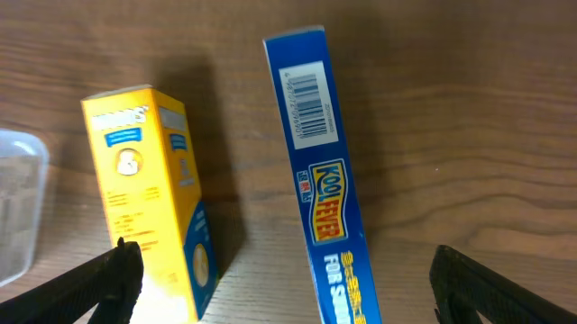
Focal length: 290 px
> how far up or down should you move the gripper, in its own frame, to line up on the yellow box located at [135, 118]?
up 1.0 inches
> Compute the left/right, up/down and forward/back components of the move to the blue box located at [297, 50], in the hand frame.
right 0.2 inches, then up 2.5 inches, then forward 2.3 inches
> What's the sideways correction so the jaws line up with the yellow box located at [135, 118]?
left 3.4 inches
